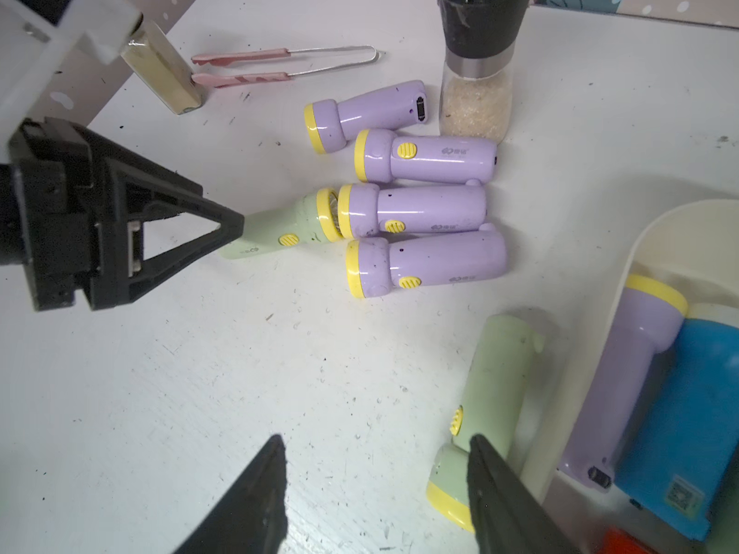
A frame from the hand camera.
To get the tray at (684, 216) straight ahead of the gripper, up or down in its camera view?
up

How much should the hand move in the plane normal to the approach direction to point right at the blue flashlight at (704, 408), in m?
right by 0.179 m, then down by 0.051 m

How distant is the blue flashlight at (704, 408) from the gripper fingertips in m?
0.196 m

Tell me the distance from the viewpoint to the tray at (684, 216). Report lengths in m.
0.178 m

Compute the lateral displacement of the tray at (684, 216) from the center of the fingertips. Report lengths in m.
right by 0.175 m

